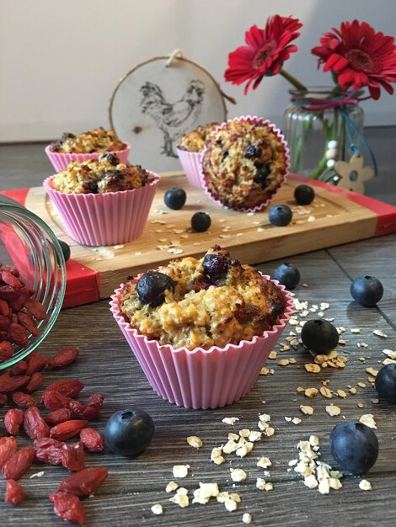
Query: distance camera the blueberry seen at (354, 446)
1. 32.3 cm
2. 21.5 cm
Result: 1.
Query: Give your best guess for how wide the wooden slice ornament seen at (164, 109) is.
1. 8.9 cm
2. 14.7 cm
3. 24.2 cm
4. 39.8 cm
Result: 1.
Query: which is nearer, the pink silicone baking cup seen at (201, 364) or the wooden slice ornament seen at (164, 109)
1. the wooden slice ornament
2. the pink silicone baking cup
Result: 2.
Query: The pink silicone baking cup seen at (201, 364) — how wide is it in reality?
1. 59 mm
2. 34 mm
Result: 1.
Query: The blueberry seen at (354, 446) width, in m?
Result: 0.017 m
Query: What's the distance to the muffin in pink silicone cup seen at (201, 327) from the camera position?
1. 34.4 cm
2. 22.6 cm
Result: 1.
